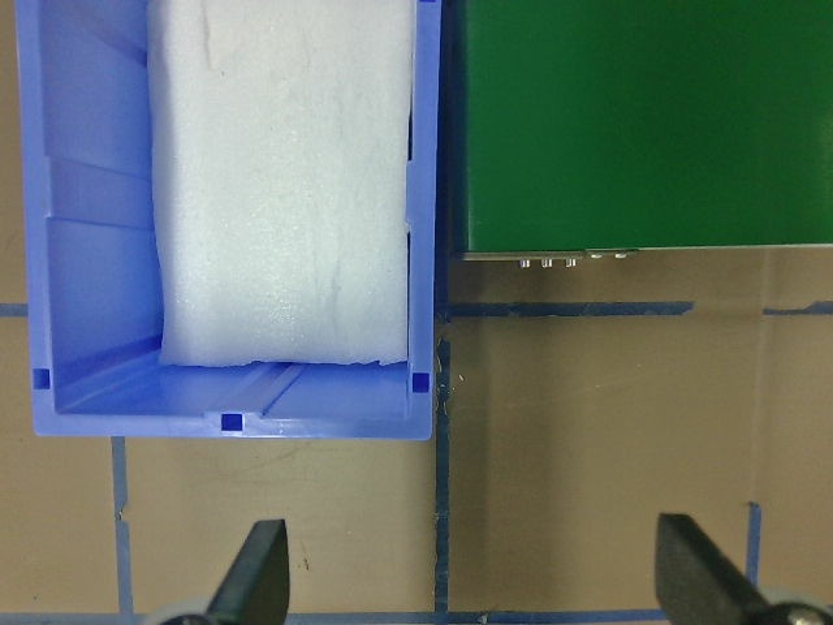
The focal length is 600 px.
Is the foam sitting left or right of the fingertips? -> Left, judging by the image.
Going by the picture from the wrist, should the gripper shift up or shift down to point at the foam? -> Up, in the camera frame.
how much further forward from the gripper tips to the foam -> 25.4cm forward.
